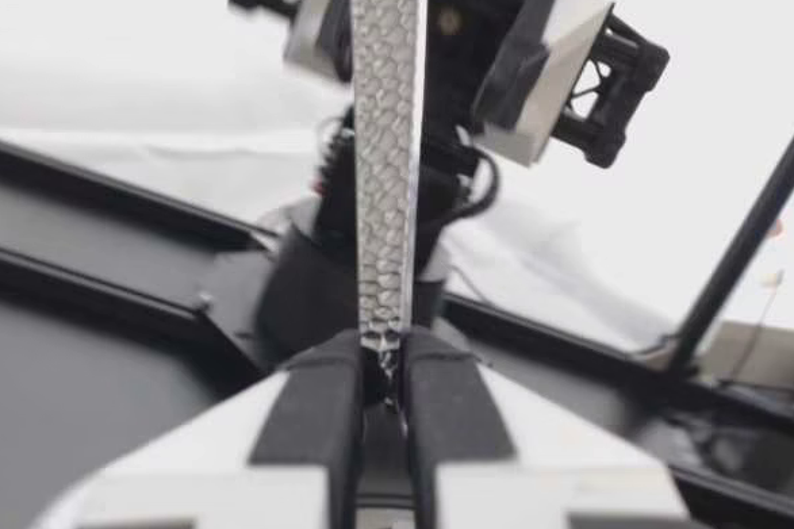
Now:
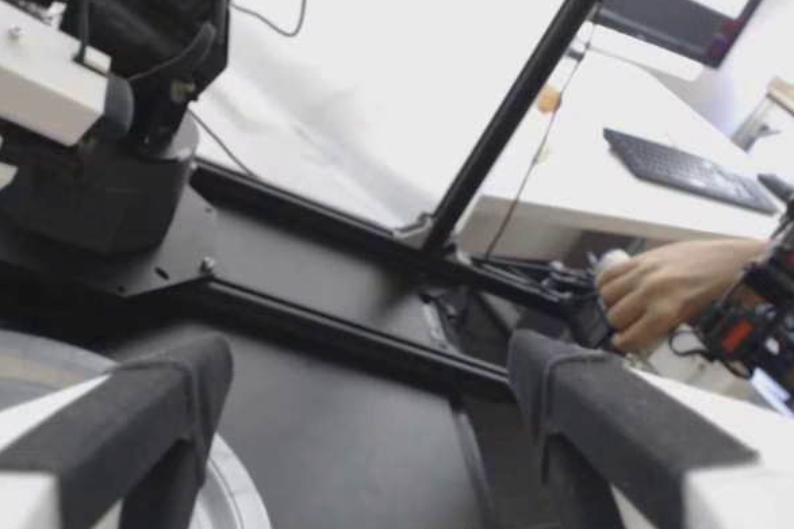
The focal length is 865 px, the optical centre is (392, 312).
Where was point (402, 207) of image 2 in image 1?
[638, 330]
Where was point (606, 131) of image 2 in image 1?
out of view
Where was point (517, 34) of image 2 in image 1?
[752, 150]
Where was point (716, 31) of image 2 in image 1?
out of view
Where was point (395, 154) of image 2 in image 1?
[627, 280]
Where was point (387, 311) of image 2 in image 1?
[633, 435]
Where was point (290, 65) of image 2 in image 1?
[515, 201]
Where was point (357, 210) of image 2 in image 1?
[592, 335]
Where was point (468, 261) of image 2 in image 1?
[713, 383]
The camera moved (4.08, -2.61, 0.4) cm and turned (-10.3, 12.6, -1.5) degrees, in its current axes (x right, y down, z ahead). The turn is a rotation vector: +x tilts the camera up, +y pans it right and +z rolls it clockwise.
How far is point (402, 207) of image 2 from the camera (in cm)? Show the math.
Same point in image 1: (638, 330)
Lens distortion: small
With the camera's turn undone = (638, 330) rotated by (10.3, -12.6, 1.5) degrees = (444, 179)
Parallax in x = 444 - 402 = 42 px
Pixels from centre = 444 - 392 = 52 px
Depth = (focal length * move right - pixels from centre * move ahead) / parallax = (865 * 4.08 - 52 * 0.4) / 42 = (3529.2 - 20.8) / 42 = 3508.4 / 42 = 83.5 cm
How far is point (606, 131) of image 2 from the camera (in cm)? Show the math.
Same point in image 1: out of view, so can't triangulate
Depth: about 141.9 cm
